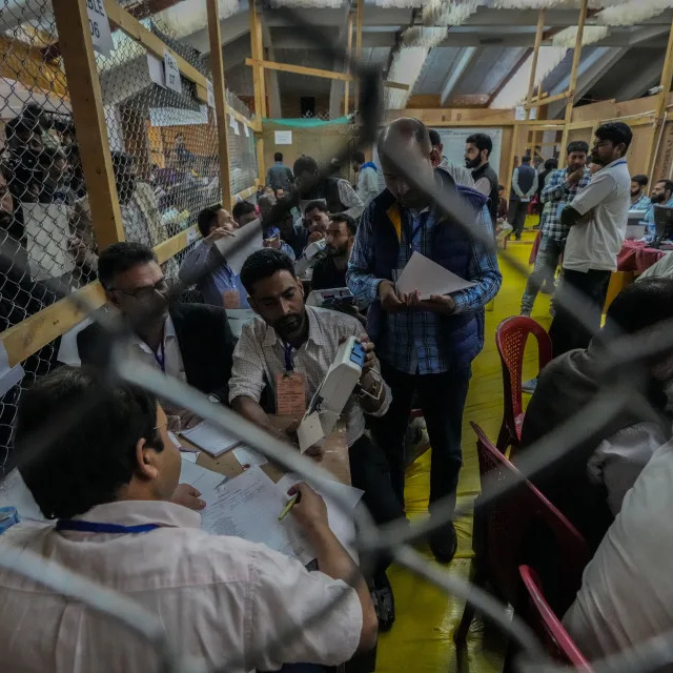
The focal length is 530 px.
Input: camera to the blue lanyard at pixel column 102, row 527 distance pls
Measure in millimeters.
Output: 775 mm
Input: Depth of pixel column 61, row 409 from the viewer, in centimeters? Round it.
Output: 80 cm
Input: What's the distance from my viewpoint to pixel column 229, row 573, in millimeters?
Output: 741 mm
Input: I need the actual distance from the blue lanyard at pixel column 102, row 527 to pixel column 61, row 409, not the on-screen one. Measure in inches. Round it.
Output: 7 in
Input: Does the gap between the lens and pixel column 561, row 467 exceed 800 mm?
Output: yes
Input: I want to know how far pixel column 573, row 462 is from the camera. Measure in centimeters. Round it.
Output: 106 cm
